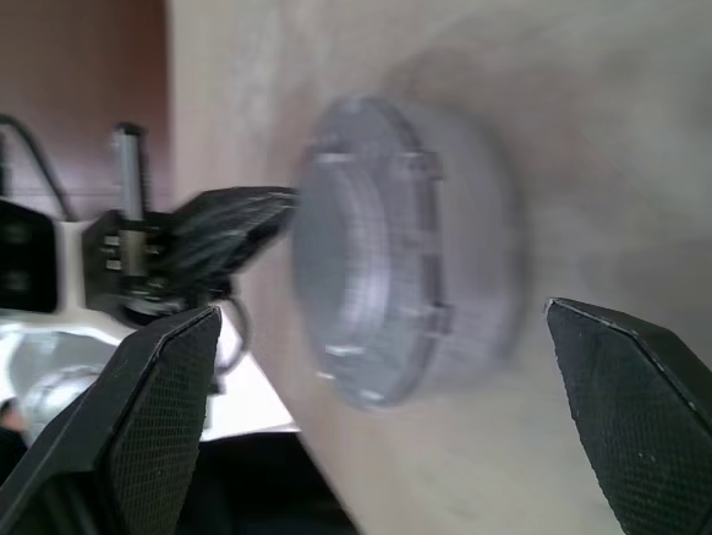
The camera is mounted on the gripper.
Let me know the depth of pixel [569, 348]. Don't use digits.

Nine centimetres.

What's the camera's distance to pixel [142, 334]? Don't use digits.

Eight centimetres.

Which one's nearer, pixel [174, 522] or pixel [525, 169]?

Pixel [174, 522].

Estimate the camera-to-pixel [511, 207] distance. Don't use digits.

Fourteen centimetres.

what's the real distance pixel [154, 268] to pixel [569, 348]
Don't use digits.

Sixteen centimetres.

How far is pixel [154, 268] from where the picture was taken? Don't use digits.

Twenty centimetres.

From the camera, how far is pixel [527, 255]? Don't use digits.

Thirteen centimetres.

